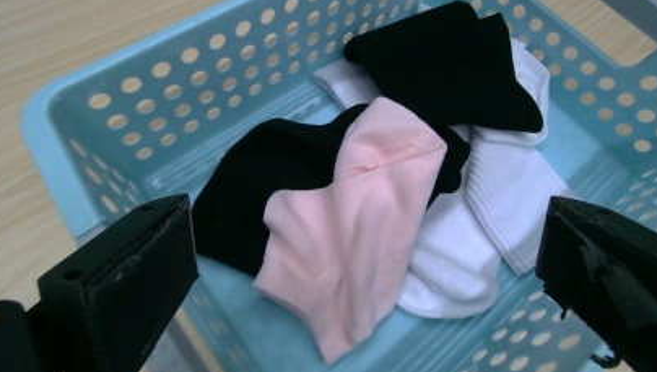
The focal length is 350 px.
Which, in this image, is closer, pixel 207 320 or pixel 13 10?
pixel 207 320

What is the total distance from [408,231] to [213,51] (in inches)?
5.37

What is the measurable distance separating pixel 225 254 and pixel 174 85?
0.09 metres

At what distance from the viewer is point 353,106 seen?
22.7cm

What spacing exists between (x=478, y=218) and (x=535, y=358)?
0.09m

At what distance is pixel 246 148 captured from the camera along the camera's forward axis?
0.21m

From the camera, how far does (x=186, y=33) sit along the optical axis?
161 millimetres

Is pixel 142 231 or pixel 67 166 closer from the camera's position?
pixel 142 231

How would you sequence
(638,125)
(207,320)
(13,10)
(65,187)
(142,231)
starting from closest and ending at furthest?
(142,231), (65,187), (207,320), (638,125), (13,10)

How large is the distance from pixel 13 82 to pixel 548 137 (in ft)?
1.21

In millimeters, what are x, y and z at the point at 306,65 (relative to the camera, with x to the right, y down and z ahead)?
(-15, -80, 236)

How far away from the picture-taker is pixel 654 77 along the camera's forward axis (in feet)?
0.67

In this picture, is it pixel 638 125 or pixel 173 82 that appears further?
pixel 638 125

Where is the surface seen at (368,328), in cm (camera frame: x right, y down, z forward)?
(2.0, 7.2, 17.6)

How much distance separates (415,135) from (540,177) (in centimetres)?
9.7

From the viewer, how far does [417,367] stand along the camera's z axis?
7.30 inches

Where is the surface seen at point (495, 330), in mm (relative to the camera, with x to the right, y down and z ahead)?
(88, 77, 184)

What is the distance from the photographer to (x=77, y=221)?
124 millimetres

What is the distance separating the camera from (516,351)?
153mm

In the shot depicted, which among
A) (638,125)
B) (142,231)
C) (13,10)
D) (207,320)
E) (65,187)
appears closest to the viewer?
(142,231)

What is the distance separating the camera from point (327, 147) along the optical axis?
20.7cm

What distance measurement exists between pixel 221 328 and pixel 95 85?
0.13m

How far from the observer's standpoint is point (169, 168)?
0.709ft
